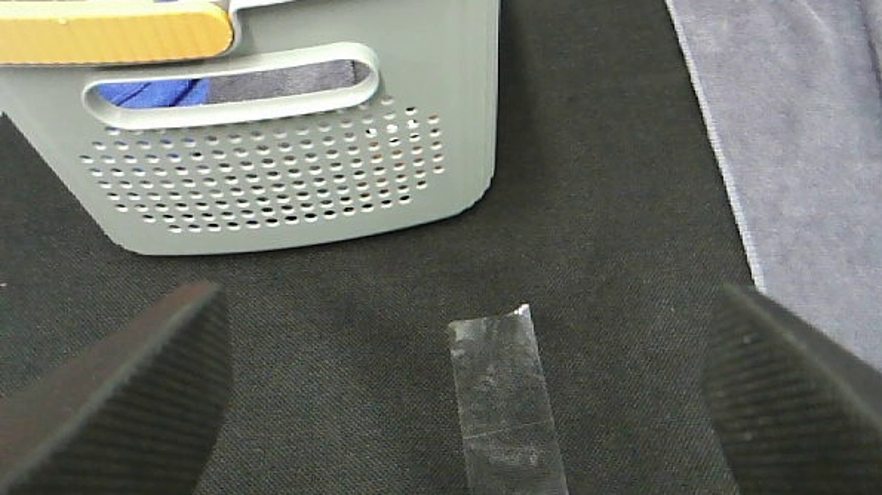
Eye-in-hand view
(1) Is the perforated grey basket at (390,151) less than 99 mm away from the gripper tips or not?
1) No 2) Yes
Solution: 1)
